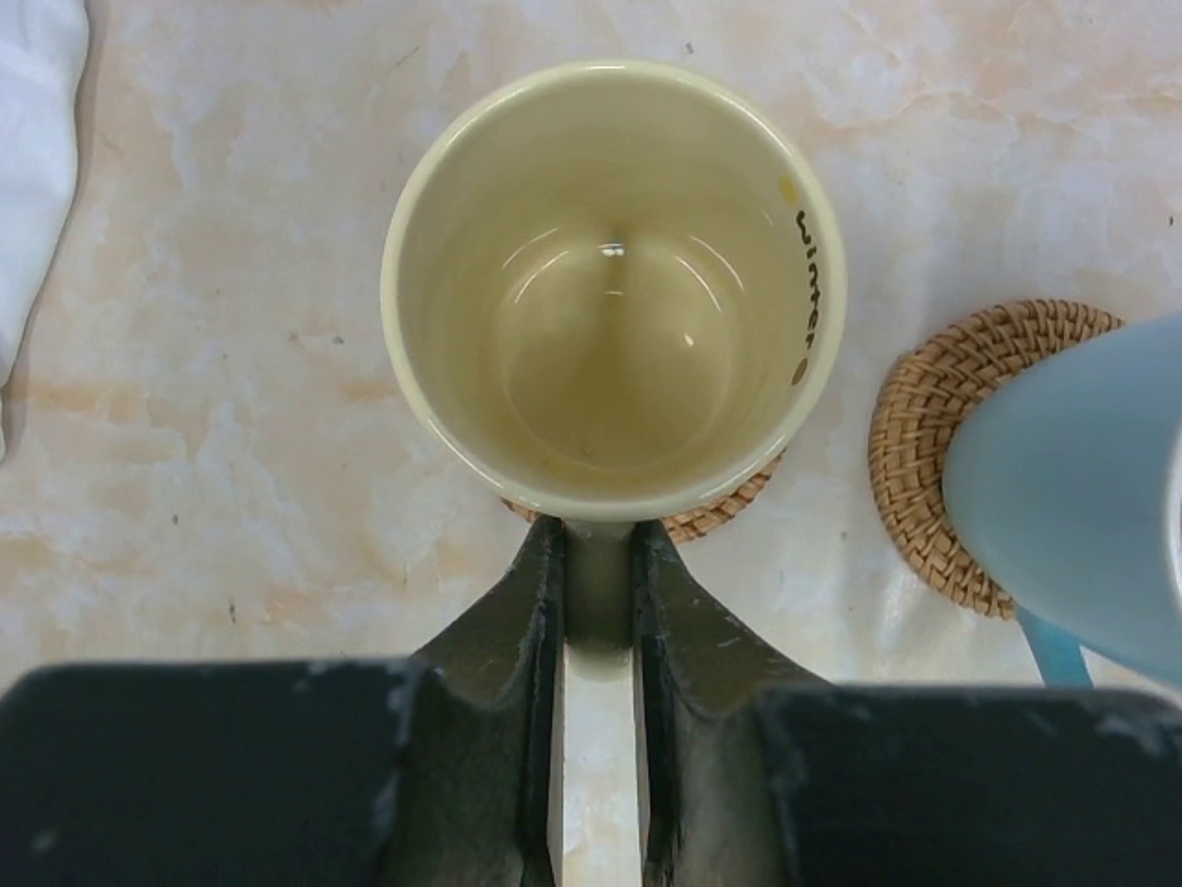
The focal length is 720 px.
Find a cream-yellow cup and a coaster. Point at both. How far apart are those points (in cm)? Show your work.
Cream-yellow cup: at (614, 263), depth ≈ 15.9 cm
Coaster: at (966, 361), depth ≈ 21.7 cm
Difference in the image plane ≈ 10.9 cm
Depth difference = 21.7 - 15.9 = 5.8 cm
Total distance = √(difference in the image plane² + depth difference²) = √(10.9² + 5.8²) = 12.3 cm
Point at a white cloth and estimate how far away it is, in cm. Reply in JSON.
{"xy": [39, 170], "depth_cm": 21.9}
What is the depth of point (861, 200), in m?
0.223
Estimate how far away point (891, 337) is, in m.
0.222
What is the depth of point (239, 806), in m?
0.031
